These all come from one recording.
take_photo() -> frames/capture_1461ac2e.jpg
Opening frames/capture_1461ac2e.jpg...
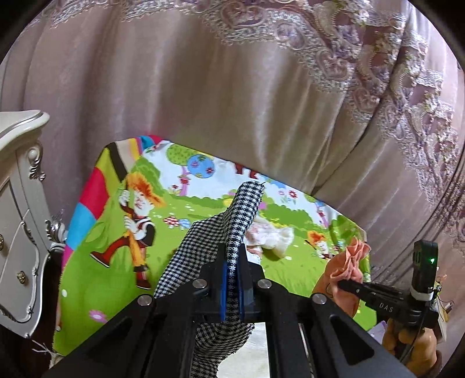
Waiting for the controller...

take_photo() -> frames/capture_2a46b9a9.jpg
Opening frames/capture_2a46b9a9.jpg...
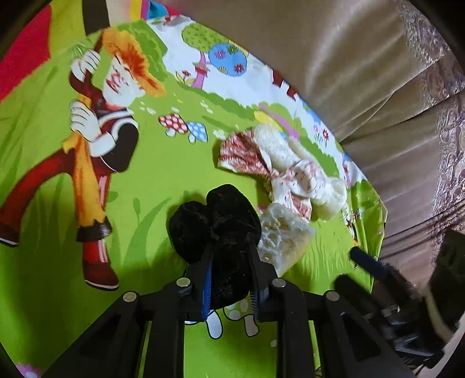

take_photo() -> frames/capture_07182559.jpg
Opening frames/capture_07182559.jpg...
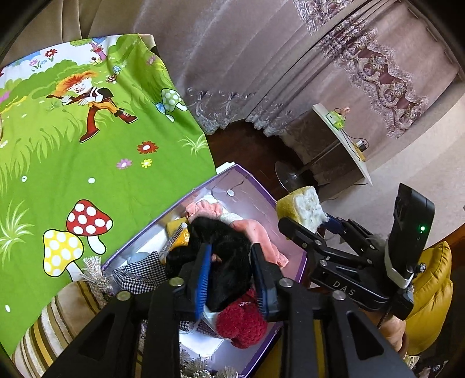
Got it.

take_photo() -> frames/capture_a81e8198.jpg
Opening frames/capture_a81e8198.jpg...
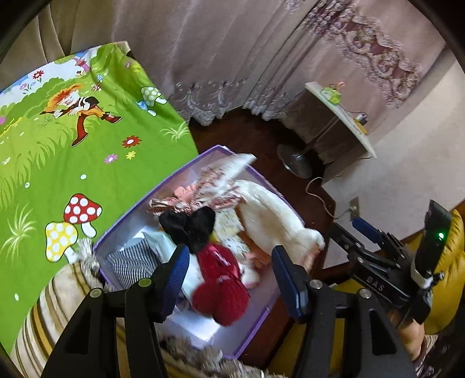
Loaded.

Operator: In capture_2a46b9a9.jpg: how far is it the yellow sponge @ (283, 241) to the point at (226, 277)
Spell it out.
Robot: Six centimetres.
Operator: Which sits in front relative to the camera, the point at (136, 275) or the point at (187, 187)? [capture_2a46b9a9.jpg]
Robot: The point at (136, 275).
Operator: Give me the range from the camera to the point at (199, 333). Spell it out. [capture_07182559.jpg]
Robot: Twenty-five centimetres.
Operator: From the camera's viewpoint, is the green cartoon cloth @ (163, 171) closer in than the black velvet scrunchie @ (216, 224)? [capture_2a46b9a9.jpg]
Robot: No.
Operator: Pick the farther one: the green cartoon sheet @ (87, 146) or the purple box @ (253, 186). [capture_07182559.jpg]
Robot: The purple box.
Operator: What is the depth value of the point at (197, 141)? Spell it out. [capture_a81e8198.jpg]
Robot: One hundred nineteen centimetres.
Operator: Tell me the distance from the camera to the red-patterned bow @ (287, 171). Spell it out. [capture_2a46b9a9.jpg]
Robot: Twenty-three centimetres.
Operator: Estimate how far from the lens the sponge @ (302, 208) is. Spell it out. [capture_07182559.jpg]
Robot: Seventeen centimetres.
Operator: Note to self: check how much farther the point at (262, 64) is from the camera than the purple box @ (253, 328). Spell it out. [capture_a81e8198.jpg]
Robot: Eighty-nine centimetres.
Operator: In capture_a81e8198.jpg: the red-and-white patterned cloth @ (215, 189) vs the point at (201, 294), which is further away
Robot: The red-and-white patterned cloth @ (215, 189).
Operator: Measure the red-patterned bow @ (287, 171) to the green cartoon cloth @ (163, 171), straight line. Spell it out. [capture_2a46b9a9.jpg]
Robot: Sixteen centimetres.
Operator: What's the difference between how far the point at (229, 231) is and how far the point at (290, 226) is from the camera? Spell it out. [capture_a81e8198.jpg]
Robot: Six centimetres.
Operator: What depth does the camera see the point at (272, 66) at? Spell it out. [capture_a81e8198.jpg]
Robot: One hundred seventeen centimetres.
